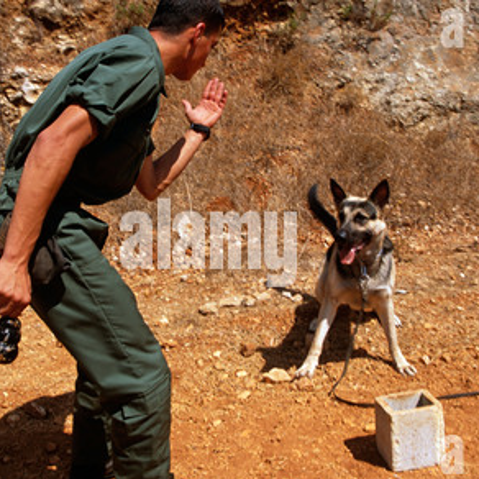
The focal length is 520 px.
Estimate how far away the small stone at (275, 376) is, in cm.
353.8
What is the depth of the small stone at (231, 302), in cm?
462.9
